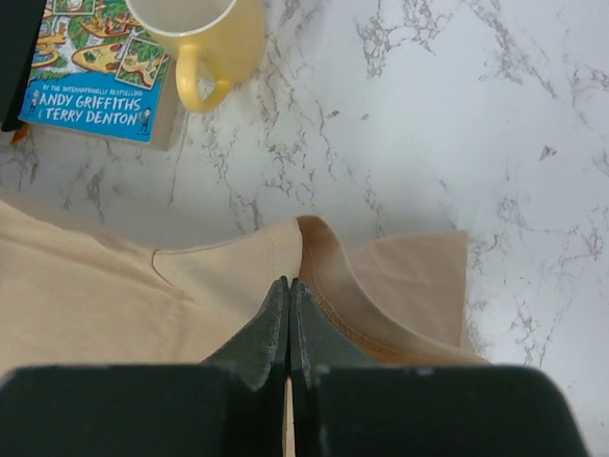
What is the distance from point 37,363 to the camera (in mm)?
347

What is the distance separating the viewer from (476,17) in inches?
13.06

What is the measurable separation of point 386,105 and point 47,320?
0.342 meters

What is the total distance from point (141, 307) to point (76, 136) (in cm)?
16.6

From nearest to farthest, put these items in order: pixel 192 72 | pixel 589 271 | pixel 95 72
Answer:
pixel 192 72 → pixel 589 271 → pixel 95 72

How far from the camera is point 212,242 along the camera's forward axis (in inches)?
13.43

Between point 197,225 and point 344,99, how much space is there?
6.37 inches

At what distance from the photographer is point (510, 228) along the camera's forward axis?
319mm

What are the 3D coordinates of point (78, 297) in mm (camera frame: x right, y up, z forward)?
(-194, -59, 342)

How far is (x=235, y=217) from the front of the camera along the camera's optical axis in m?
0.342

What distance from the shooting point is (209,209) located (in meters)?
0.344

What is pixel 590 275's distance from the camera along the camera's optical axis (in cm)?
31.1

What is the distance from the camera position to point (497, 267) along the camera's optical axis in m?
0.318

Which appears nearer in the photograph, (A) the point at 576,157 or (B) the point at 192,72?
(B) the point at 192,72

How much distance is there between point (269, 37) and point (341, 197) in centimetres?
15.1

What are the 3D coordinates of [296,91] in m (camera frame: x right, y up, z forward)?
(-0.007, 0.115, 0.343)

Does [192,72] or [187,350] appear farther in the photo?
[187,350]

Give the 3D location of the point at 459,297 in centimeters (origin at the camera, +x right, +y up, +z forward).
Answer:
(11.9, -5.3, 31.4)

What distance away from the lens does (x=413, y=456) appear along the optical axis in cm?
3.0

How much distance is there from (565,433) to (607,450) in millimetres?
371

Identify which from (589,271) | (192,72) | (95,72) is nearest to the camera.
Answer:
(192,72)

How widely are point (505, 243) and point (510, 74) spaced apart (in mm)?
134

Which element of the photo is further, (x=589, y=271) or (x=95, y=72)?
(x=95, y=72)
